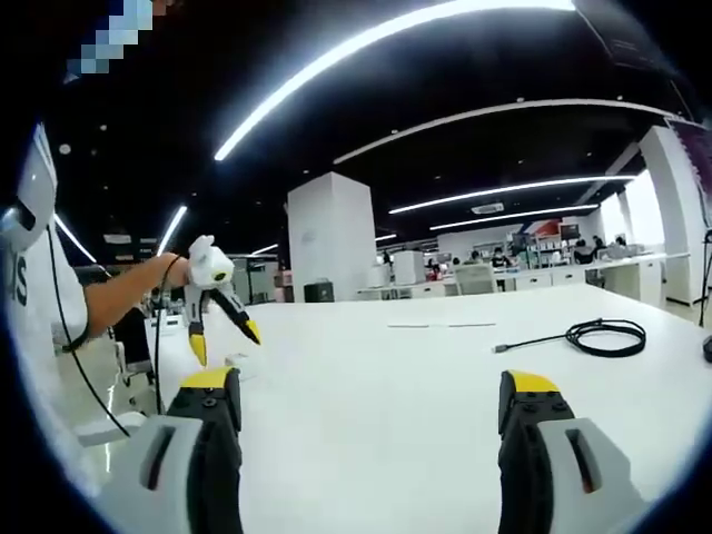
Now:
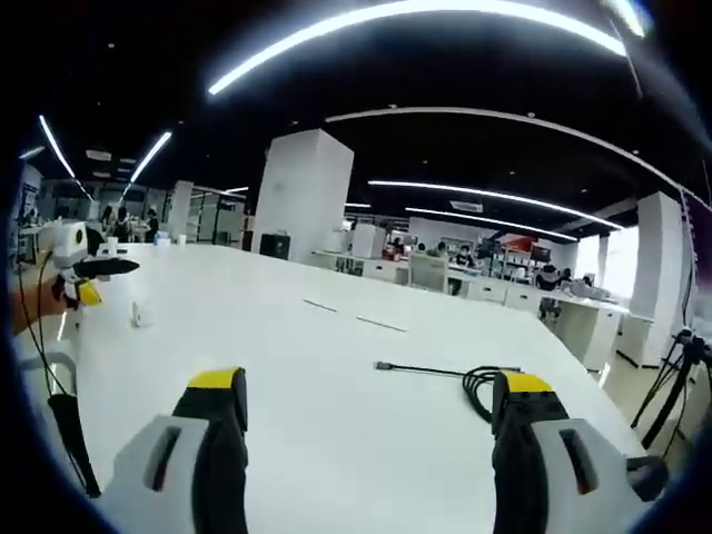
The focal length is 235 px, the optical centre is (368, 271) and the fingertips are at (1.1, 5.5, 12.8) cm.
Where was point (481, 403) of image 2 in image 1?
[590, 346]
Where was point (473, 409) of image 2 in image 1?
[586, 353]
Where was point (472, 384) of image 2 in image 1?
[575, 339]
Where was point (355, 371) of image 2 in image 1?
[481, 359]
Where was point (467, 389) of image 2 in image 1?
[575, 343]
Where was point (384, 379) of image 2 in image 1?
[508, 357]
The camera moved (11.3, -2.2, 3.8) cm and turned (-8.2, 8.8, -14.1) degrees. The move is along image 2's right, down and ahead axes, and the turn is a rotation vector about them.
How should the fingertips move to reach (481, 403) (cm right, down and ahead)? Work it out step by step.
Match in image 1: (590, 346)
Lens distortion: too large to triangulate
Estimated depth ≈ 25.5 cm
Right of the camera ≈ 15.2 cm
Down from the camera ≈ 17.8 cm
Offset = (right, down, depth) - fingertips = (15.2, 17.8, 25.5) - (1.1, 5.5, 12.8) = (14.1, 12.3, 12.7) cm
Between the fingers? no
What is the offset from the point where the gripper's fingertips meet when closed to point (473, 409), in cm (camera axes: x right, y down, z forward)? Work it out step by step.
Match in image 1: (586, 353)
Lens distortion: too large to triangulate
Estimated depth ≈ 24.2 cm
Right of the camera ≈ 13.4 cm
Down from the camera ≈ 17.8 cm
Offset = (right, down, depth) - fingertips = (13.4, 17.8, 24.2) - (1.1, 5.5, 12.8) = (12.3, 12.3, 11.4) cm
Between the fingers? no
